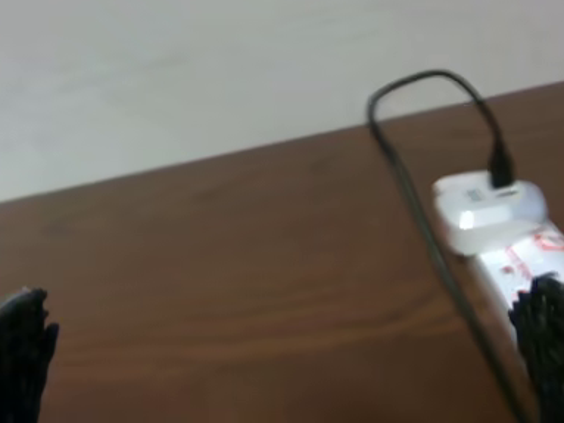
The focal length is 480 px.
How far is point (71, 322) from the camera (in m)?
0.420
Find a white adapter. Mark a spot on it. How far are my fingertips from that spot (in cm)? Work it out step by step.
Where the fingertips would meet: pixel (270, 331), depth ≈ 9.5 cm
White adapter: pixel (489, 215), depth ≈ 32.6 cm
Forward = object depth − fingertip depth = 32.6 − 9.5 = 23.1 cm
Right of the fingertips ≈ 15.0 cm
Down from the fingertips ≈ 0.7 cm
Straight-line distance = √(forward² + right² + down²) = √(23.1² + 15.0² + 0.7²) = 27.6 cm
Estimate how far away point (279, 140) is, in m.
0.646
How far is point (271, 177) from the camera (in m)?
0.561
